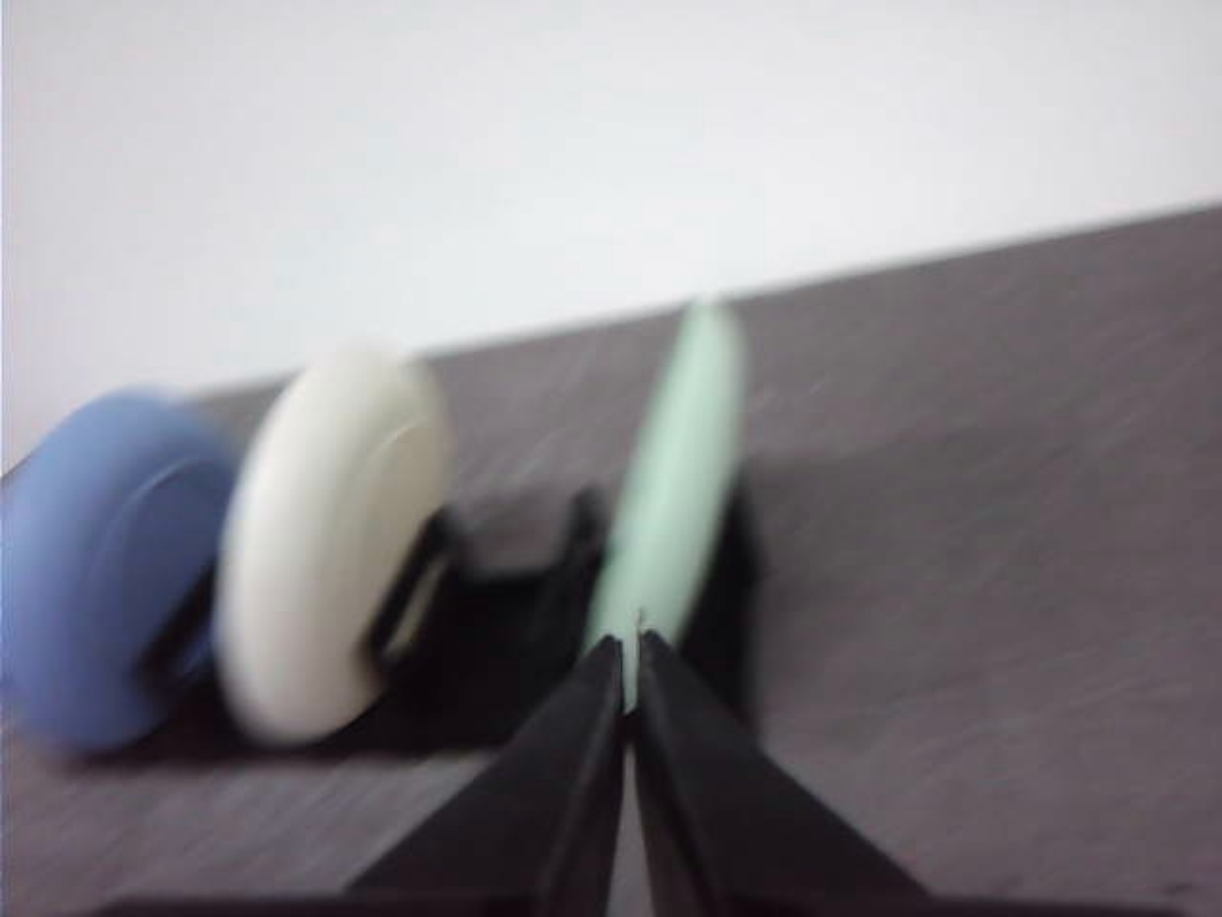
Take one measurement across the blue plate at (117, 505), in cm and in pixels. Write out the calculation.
True size ≈ 17.4 cm
Edges: (46, 738), (148, 396)
Apparent size = √((148 - 46)² + (738 - 396)²) = 357 px
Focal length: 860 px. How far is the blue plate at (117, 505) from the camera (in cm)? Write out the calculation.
Distance from the camera = focal length × true size / apparent size = 860 × 17.4 / 357 = 41.9 cm
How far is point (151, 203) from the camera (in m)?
0.824
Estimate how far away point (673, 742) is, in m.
0.091
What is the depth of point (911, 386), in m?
0.566
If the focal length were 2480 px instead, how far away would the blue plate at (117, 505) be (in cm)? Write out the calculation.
Distance from the camera = focal length × true size / apparent size = 2480 × 17.4 / 357 = 120.9 cm
